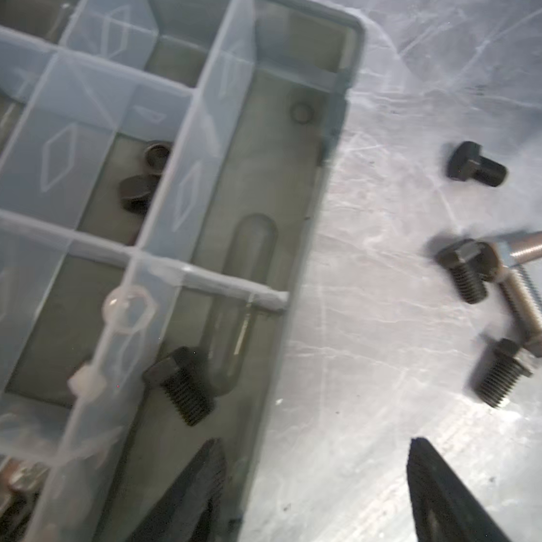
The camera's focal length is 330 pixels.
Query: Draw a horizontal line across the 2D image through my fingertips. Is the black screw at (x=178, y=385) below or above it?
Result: above
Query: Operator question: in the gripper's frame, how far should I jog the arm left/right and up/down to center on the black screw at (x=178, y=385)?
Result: left by 2.6 inches, down by 1.1 inches
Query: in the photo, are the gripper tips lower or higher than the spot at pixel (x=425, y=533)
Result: higher
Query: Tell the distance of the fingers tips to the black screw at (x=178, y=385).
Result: 3.6 inches
